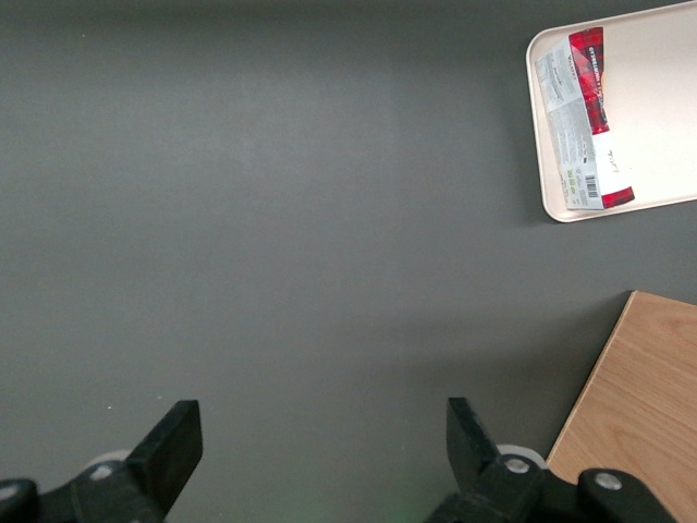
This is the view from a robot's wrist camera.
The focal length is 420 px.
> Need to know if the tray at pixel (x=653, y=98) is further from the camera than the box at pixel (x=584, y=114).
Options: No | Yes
Yes
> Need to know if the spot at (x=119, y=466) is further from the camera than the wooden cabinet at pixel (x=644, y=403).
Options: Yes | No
No
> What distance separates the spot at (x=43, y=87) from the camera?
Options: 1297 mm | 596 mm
596 mm
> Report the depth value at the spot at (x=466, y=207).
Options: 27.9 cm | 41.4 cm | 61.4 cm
61.4 cm
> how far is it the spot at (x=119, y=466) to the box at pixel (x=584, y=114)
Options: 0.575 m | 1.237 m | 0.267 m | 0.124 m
0.575 m
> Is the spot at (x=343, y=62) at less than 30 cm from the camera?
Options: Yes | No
No
